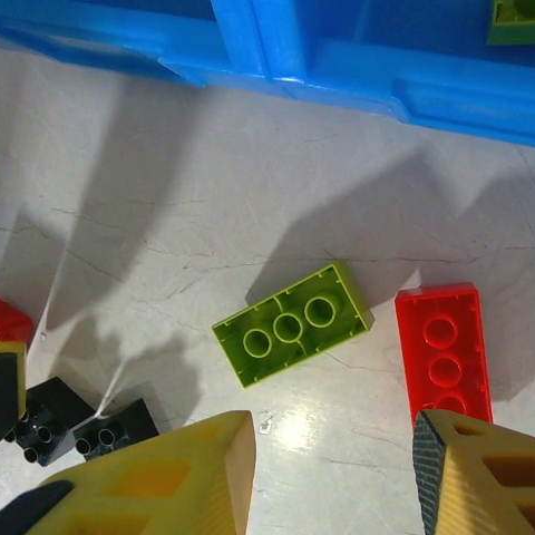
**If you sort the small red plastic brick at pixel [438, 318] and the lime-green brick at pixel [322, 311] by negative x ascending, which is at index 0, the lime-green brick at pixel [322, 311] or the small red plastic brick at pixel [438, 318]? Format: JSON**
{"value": "the small red plastic brick"}

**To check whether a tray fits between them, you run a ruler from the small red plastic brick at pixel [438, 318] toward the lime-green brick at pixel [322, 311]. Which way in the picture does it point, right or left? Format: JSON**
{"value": "left"}

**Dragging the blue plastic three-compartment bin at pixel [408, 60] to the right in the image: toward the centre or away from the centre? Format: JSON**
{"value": "away from the centre"}

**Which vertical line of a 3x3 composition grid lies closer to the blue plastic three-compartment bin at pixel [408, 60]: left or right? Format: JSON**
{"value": "right"}

